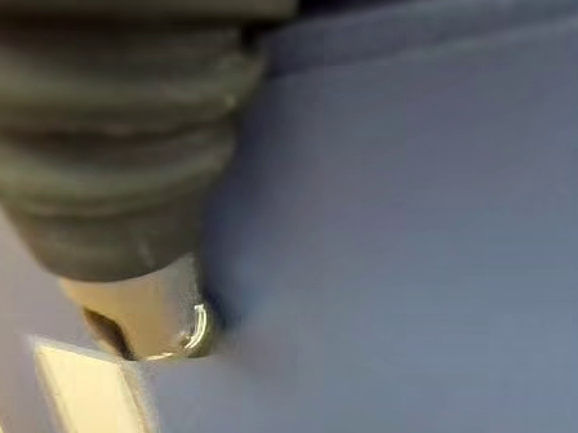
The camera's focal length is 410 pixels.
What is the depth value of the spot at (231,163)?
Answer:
about 70 mm
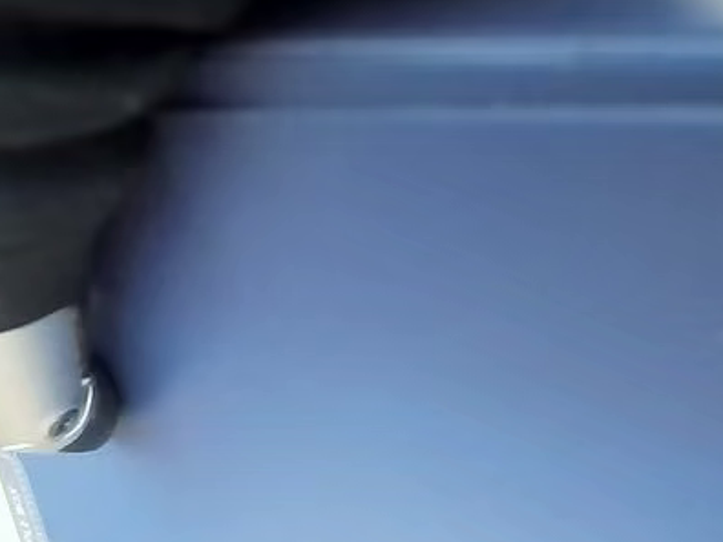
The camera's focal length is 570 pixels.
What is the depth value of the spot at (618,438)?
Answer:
about 71 mm
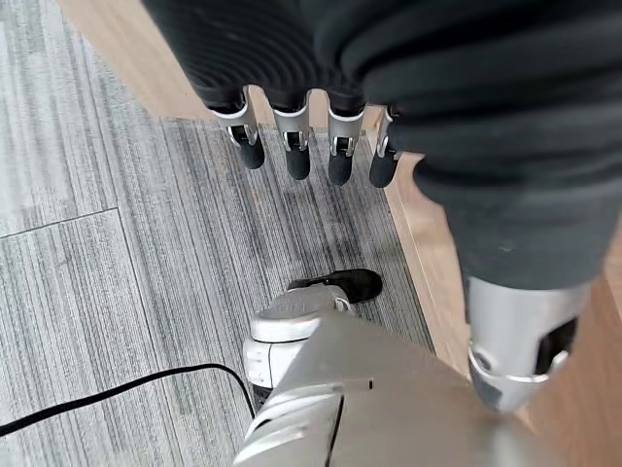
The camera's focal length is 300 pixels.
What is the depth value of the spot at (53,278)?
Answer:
about 564 mm
